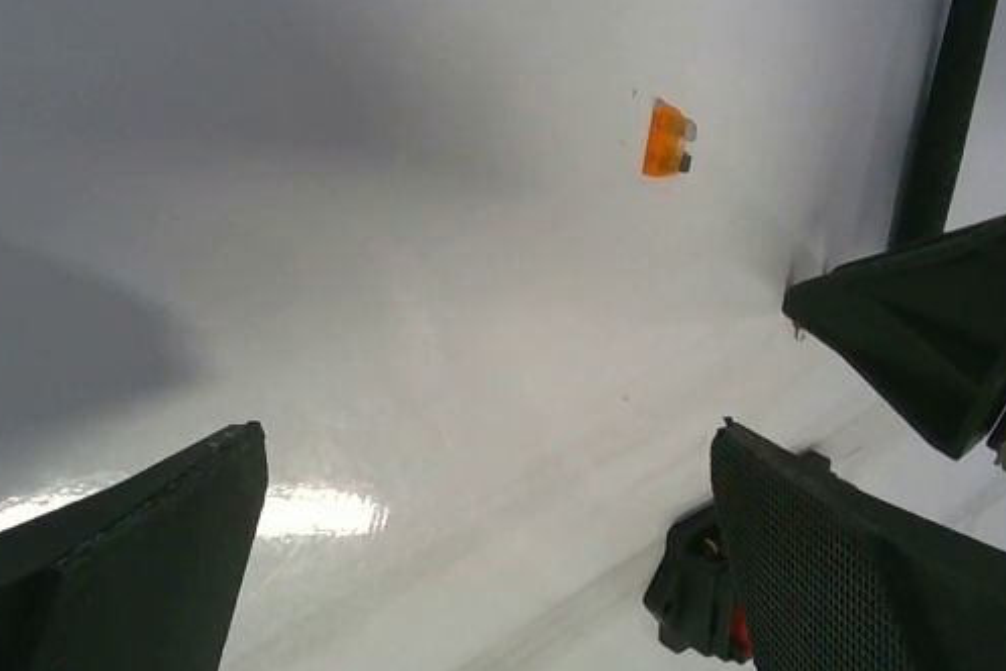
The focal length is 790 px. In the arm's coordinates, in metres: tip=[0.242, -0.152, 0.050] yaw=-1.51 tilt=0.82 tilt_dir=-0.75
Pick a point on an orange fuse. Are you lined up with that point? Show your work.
Orange fuse: pixel (673, 130)
Where the gripper would land if it went straight down: (343, 364)
Offset right in the image ≈ 0.108 m
Offset up in the image ≈ 0.046 m
Image right, in the arm's axes = (cos(yaw), sin(yaw)) = (cos(-1.51), sin(-1.51)) = (0.061, -0.998)
Image up, in the arm's axes = (-sin(yaw), cos(yaw)) = (0.998, 0.061)
Move = offset right × image right + offset up × image up = 0.108 × (0.061, -0.998) + 0.046 × (0.998, 0.061) = (0.052, -0.105) m
Target = tip + move = (0.242, -0.152) + (0.052, -0.105) = (0.294, -0.257) m
Distance to move = √(0.052² + (-0.105)²) = 0.117 m
Lined up (within 0.02 m)? 0.117 ≥ 0.02, so no
